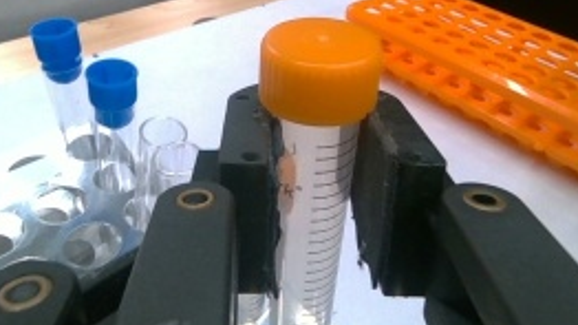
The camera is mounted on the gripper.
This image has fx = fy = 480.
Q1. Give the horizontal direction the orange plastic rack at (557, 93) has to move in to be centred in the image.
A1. left

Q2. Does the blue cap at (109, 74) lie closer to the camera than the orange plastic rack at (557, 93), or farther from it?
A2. closer

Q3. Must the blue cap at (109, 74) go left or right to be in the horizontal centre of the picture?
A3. right

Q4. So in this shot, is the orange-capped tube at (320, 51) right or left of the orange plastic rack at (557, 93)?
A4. left

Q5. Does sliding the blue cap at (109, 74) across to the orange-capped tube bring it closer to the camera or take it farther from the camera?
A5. closer

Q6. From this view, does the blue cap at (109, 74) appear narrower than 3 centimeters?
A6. yes

